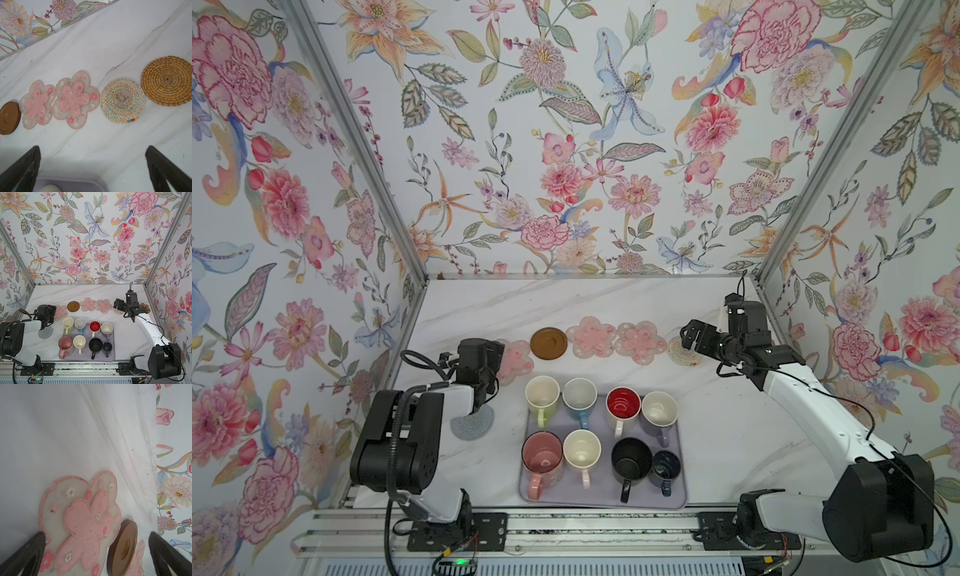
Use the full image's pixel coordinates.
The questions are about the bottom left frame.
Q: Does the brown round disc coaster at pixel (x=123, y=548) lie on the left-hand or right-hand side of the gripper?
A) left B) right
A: B
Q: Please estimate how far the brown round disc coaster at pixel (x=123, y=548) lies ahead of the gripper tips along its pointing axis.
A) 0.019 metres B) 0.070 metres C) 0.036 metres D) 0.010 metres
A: B
